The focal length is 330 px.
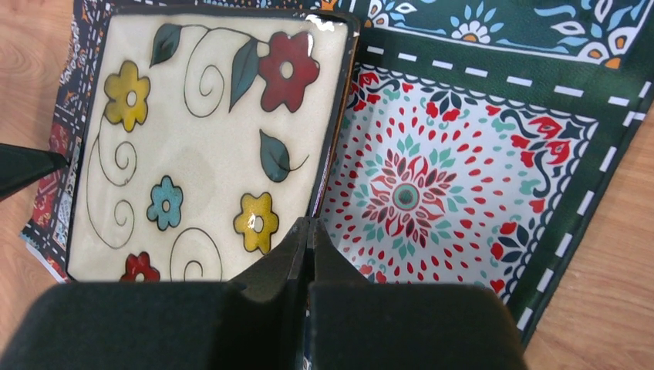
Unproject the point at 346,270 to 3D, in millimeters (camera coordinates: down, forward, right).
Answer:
(23, 86, 6)

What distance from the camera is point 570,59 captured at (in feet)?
0.382

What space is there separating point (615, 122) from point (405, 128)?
7.3cm

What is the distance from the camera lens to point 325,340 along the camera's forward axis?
0.100ft

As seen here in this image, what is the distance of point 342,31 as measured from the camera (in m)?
0.154

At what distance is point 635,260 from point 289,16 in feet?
0.571

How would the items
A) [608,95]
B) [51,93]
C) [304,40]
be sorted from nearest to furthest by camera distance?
[608,95] < [304,40] < [51,93]

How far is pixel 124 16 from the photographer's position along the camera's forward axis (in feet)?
0.770

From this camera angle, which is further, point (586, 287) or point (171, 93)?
point (171, 93)

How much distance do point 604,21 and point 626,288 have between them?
9.1cm

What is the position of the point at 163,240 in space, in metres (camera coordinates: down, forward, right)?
(0.037, 0.210, -0.102)

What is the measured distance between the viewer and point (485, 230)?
131mm

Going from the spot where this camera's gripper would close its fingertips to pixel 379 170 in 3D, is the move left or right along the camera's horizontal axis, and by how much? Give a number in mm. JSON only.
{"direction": "right", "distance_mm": 32}

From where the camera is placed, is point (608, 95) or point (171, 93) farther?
point (171, 93)

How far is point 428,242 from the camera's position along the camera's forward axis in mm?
144

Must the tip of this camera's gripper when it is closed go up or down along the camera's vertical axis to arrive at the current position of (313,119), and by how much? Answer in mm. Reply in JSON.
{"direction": "up", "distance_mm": 50}

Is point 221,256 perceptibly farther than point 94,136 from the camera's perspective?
No

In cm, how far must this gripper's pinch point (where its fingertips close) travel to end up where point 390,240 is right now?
3.7

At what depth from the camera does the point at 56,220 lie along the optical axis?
308 mm

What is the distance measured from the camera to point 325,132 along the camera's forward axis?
0.507 feet

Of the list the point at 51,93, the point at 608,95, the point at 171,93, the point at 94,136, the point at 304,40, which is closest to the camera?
the point at 608,95

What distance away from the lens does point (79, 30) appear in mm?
293

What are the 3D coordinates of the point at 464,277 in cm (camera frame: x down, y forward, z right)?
(3.8, 13.5, 5.7)

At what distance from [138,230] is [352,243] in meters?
0.152

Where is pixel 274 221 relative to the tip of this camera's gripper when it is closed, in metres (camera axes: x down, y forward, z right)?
(0.000, 0.018, -0.019)

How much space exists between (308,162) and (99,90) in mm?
194
